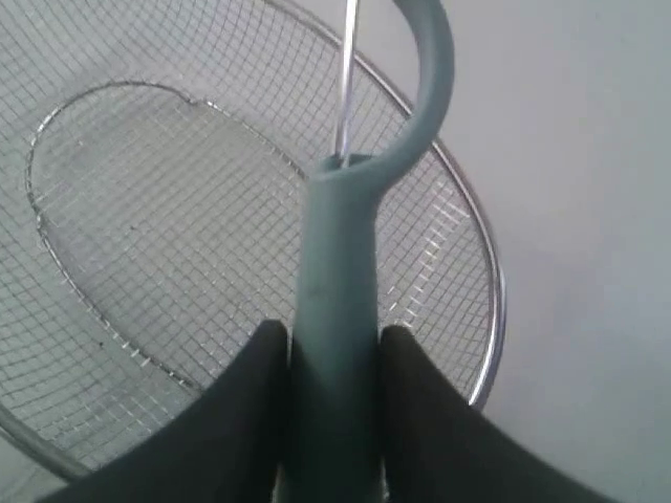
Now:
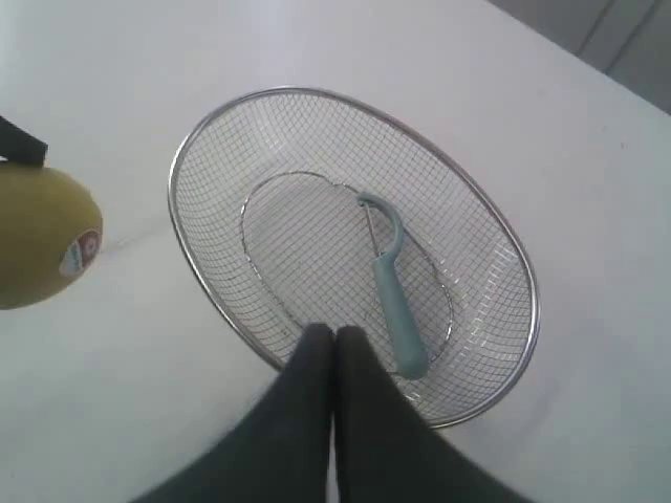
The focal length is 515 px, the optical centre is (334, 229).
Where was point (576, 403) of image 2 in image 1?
[551, 431]
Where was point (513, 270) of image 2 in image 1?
[463, 238]
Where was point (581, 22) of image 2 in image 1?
out of view
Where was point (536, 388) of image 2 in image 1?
[493, 410]
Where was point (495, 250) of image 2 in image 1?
[435, 206]
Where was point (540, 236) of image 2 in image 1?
[503, 176]
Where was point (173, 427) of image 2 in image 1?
out of view
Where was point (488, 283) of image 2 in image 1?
[423, 257]
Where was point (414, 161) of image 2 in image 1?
[311, 62]
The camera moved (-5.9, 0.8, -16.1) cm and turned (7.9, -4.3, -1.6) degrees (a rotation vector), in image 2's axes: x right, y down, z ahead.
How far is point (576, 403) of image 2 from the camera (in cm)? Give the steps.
In image 1: (551, 431)
Lens distortion: small
Corrected for the turn = (551, 431) rotated by (-7.9, 4.3, 1.6) degrees = (608, 535)
Parallax in y = 535 − 403 = 132 px
Pixels from centre = 535 − 229 = 306 px
Depth = (focal length × move down − pixels from centre × move ahead) / parallax = (515 × 0.8 − 306 × (-16.1)) / 132 = (412 − (-4926.6)) / 132 = 5338.6 / 132 = 40.4 cm
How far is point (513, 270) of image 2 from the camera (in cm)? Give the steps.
In image 1: (463, 238)
Lens distortion: small
Corrected for the turn = (463, 238) rotated by (-7.9, 4.3, 1.6) degrees = (506, 315)
Parallax in y = 315 − 270 = 45 px
Pixels from centre = 315 − 229 = 86 px
Depth = (focal length × move down − pixels from centre × move ahead) / parallax = (515 × 0.8 − 86 × (-16.1)) / 45 = (412 − (-1384.6)) / 45 = 1796.6 / 45 = 39.9 cm
